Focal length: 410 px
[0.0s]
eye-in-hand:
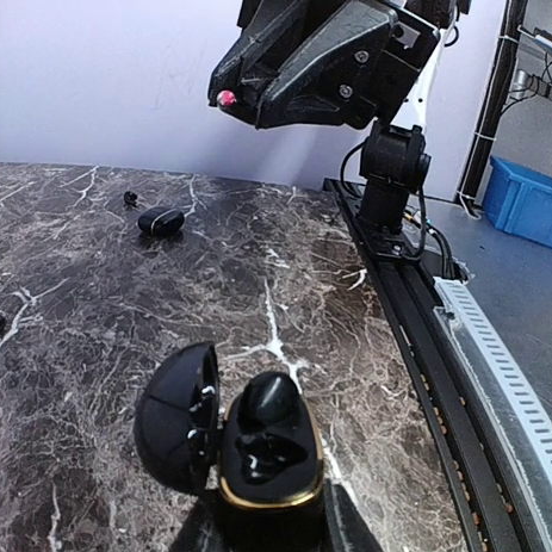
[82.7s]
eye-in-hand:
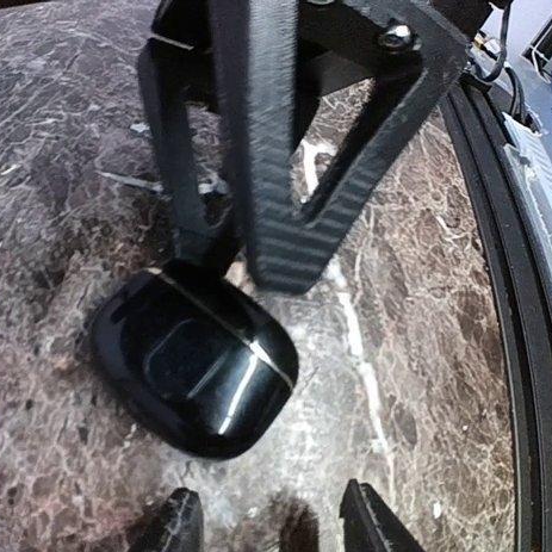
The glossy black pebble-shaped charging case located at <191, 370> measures 51 mm across.
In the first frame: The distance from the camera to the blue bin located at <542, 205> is 621 mm.
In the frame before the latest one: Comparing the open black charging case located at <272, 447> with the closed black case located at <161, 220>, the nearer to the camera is the open black charging case.
